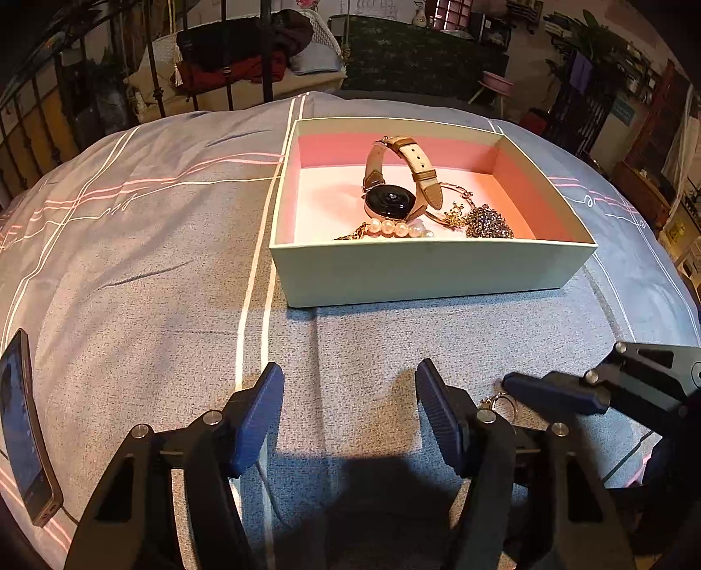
For this image, determine the depth of the box seen at 430,268. In inches, please. Just the number. Answer skip if you can't see it. 4.9
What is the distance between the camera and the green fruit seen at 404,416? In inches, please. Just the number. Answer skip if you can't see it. skip
Report the depth value at pixel 508,380. In inches, please. Just the number. 4.5
